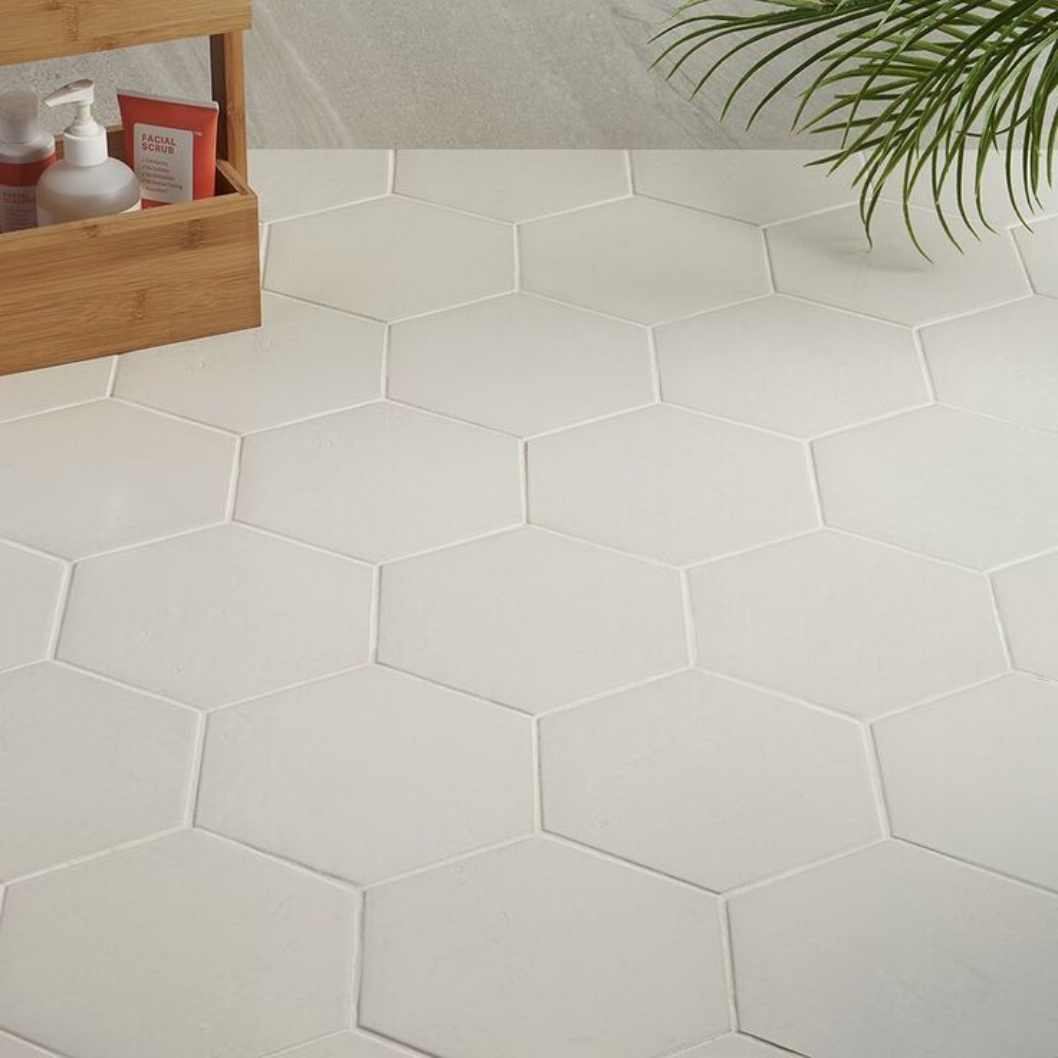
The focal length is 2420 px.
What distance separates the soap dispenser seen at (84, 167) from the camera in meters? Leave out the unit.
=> 2.1
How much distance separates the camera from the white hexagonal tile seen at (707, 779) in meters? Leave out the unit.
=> 1.9
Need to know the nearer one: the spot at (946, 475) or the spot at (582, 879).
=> spot at (582, 879)
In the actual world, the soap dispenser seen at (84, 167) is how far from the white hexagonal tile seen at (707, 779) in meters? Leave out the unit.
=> 0.8
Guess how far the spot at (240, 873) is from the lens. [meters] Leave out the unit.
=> 1.8
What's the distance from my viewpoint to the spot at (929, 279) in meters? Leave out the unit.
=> 2.4
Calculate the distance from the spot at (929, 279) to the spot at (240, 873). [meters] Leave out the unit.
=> 1.0
